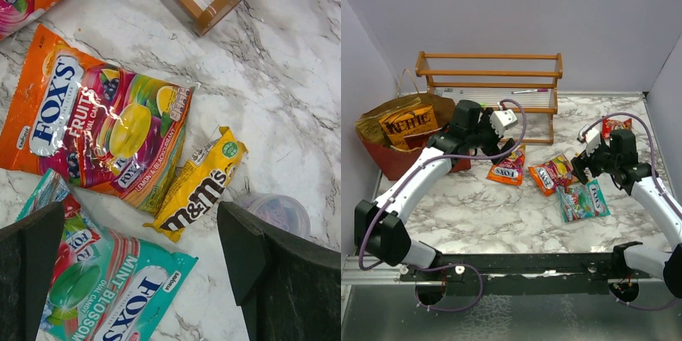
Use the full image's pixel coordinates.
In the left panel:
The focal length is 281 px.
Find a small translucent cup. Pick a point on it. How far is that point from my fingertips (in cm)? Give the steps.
Where the fingertips would meet: at (140, 206), depth ≈ 14.9 cm
Small translucent cup: at (276, 214), depth ≈ 26.3 cm
Forward = object depth - fingertip depth = 26.3 - 14.9 = 11.4 cm
Right of the fingertips ≈ 12.3 cm
Down from the fingertips ≈ 2.2 cm
Straight-line distance = √(forward² + right² + down²) = √(11.4² + 12.3² + 2.2²) = 16.9 cm
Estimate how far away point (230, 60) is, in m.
0.304
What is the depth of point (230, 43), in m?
0.305
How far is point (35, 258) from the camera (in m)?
0.110
